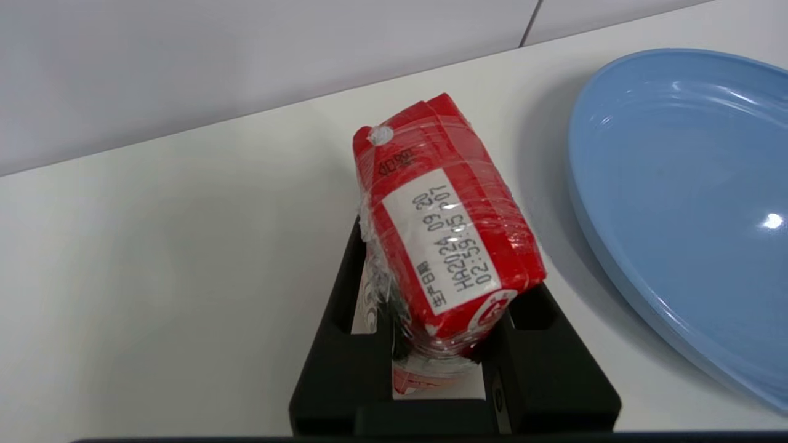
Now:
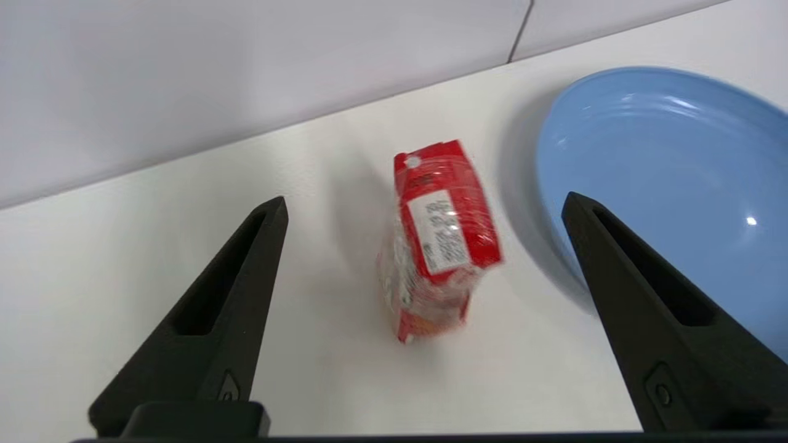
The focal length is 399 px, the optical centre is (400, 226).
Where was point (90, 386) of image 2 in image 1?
out of view
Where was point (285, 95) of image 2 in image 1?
[239, 66]
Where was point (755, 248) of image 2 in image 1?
out of view
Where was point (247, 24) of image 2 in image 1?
out of view
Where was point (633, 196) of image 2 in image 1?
[688, 206]
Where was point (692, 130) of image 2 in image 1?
[749, 126]
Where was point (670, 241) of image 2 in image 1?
[741, 264]
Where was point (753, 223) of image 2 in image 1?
out of view
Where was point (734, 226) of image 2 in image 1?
out of view
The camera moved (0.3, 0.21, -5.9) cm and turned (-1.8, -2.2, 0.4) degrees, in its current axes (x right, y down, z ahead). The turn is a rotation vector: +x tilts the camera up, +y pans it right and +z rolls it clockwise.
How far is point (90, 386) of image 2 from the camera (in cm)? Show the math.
Match in image 1: out of view, so can't triangulate
Depth: about 17.3 cm
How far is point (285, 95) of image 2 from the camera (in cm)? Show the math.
Match in image 1: (239, 66)
Lens distortion: small
With the camera's turn undone = (239, 66) rotated by (1.8, 2.2, -0.4) degrees = (253, 55)
Disparity in y = 55 - 95 = -40 px
Pixels from centre = 55 - 226 = -171 px
Depth = (focal length * move down - pixels from centre * move ahead) / disparity = (399 * 0.21 - (-171) * (-5.9)) / (-40) = (83.79 - 1008.9) / (-40) = -925.11 / (-40) = 23.1 cm
